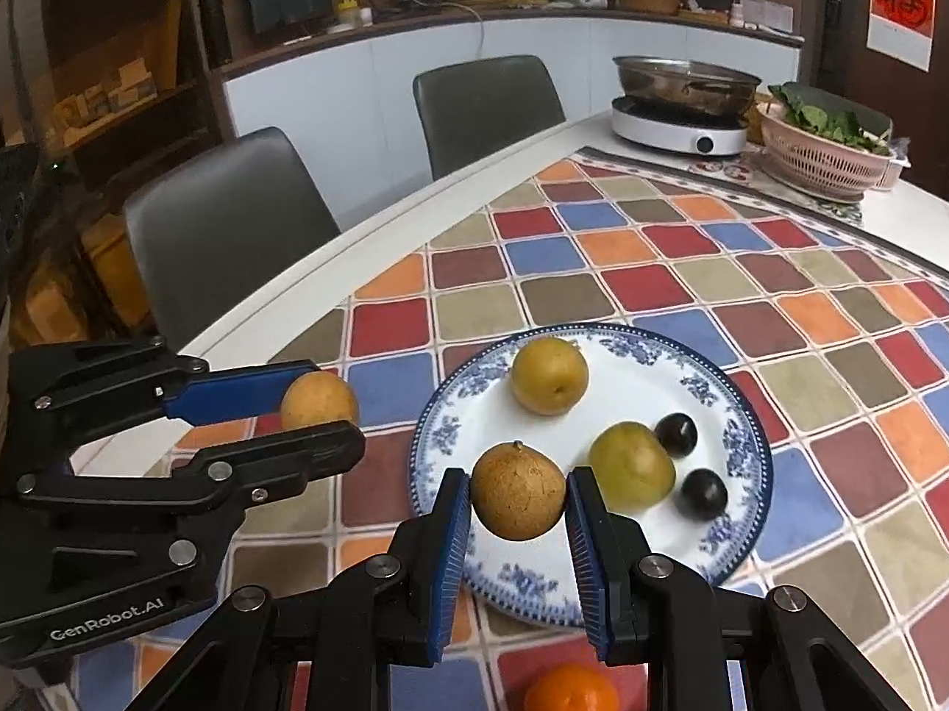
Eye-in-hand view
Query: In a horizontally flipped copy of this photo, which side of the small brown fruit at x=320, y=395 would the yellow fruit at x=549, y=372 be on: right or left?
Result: left
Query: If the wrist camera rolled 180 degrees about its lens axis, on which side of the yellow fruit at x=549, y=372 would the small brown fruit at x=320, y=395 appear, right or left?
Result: right
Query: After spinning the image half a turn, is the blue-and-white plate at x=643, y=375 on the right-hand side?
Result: no
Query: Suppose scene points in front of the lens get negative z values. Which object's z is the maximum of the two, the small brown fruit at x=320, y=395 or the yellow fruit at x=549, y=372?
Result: the small brown fruit
